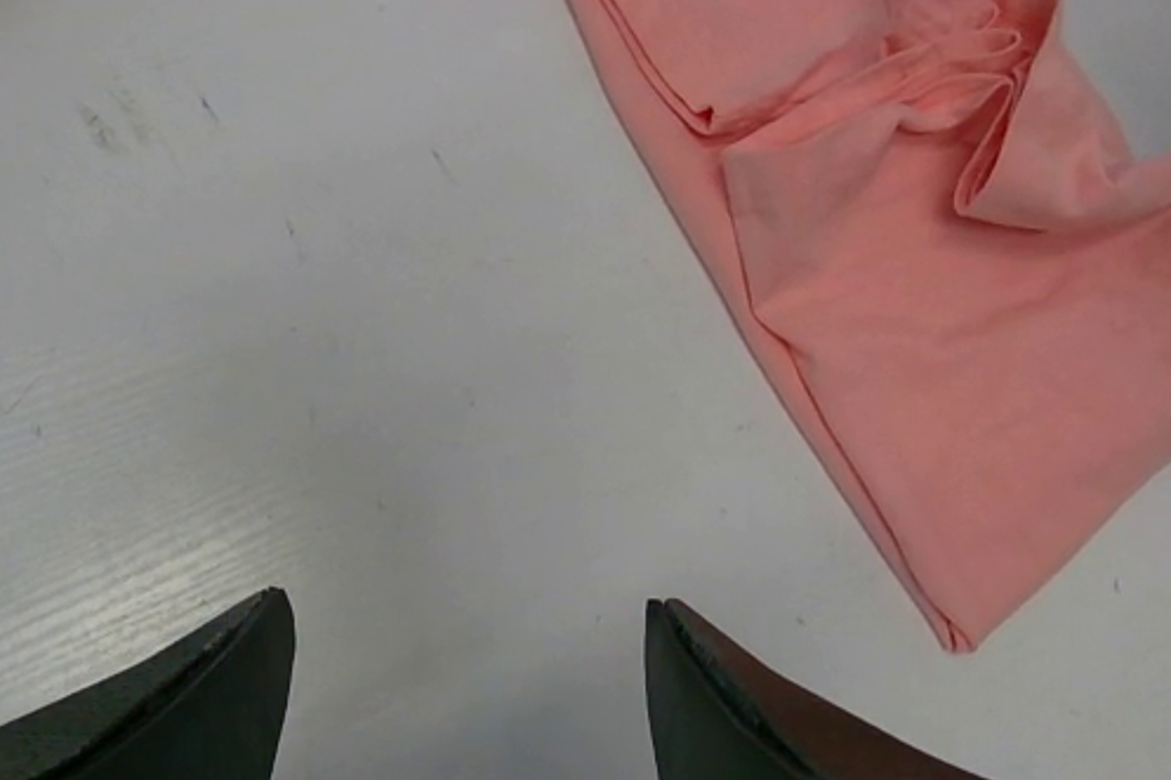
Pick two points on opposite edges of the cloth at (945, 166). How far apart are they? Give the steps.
Physical span: about 15.5 cm
Opposite edges: (730, 307), (1085, 76)
Span in the image = sqrt((1085 - 730)^2 + (307 - 76)^2) = 424 px
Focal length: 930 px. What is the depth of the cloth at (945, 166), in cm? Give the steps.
Depth = focal length * physical span / span in the image = 930 * 15.5 / 424 = 34.0 cm
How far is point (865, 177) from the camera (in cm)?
35.1
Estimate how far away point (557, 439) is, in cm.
34.0
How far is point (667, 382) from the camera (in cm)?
35.3
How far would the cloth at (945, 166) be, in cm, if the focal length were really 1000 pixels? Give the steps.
Depth = focal length * physical span / span in the image = 1000 * 15.5 / 424 = 36.6 cm
